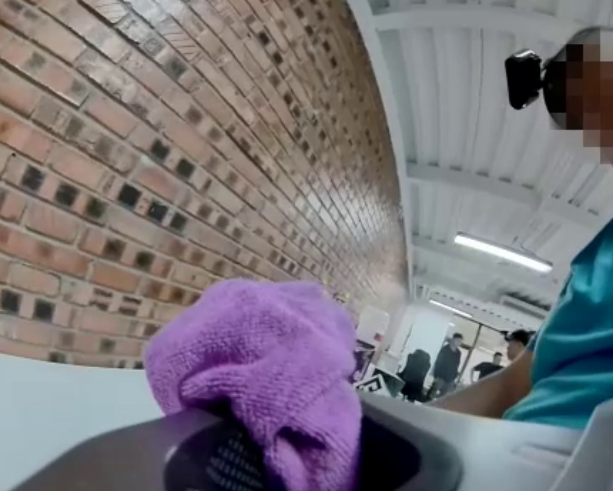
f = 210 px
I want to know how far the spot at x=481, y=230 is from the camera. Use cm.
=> About 248.4 cm.
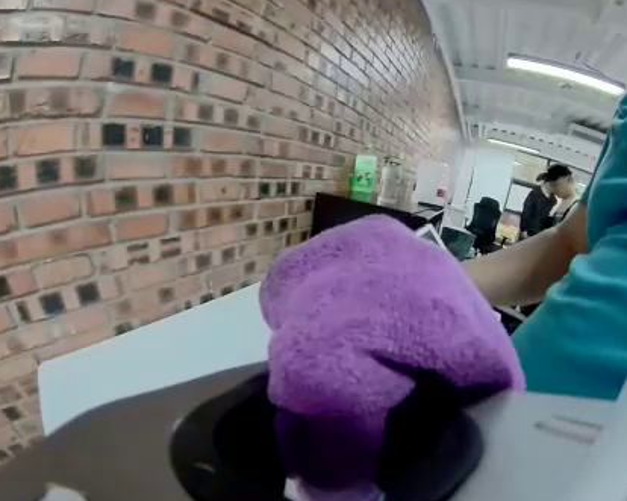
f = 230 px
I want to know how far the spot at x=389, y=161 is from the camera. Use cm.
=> About 71.7 cm.
